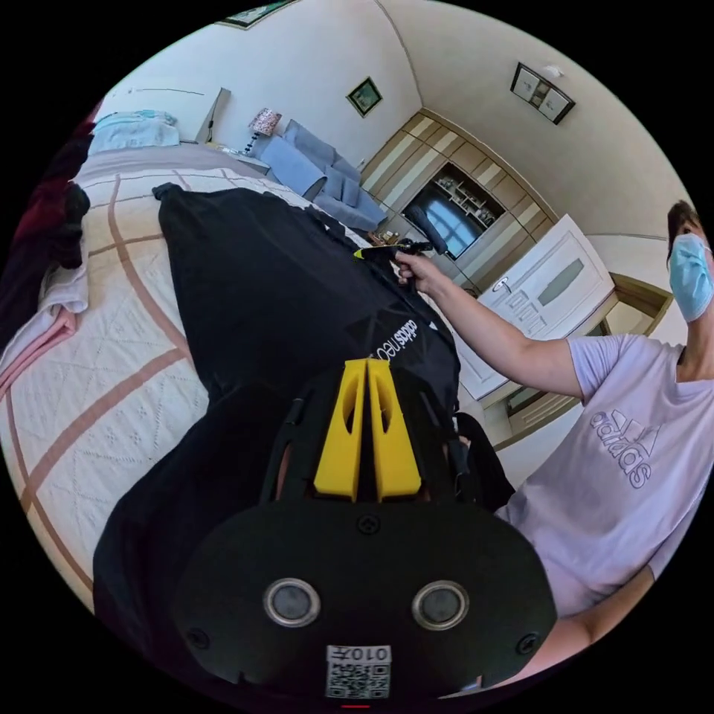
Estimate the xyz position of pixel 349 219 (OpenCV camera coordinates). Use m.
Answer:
(-0.139, -1.854, 2.289)

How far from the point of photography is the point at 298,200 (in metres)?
0.688

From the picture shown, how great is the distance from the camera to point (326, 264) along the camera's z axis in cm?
38.9

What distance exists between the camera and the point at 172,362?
126 millimetres

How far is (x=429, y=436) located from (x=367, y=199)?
3.948 m

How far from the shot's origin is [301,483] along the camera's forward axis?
0.061m

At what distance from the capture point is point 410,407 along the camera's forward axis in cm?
9.0

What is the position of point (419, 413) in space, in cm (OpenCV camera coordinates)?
(2.6, 2.1, 8.7)

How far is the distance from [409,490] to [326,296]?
30.1 centimetres

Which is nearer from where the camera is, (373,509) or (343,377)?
(373,509)

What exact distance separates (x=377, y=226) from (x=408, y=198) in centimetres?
89.6

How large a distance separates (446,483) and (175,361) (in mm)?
193

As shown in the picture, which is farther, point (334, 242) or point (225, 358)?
point (334, 242)

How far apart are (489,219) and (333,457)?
14.209 feet

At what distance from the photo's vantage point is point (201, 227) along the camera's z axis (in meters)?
0.215

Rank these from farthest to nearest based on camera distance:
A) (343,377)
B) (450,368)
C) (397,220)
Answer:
(397,220), (450,368), (343,377)

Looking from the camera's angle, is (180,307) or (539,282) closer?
(180,307)

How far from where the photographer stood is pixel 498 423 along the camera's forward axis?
252.4 centimetres

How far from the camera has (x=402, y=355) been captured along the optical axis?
35.4cm

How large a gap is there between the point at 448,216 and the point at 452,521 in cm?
428.0

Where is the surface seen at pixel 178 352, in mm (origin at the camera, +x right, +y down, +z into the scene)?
(-149, -9, 133)

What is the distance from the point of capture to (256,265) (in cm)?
25.0

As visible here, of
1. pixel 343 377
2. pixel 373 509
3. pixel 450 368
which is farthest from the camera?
pixel 450 368
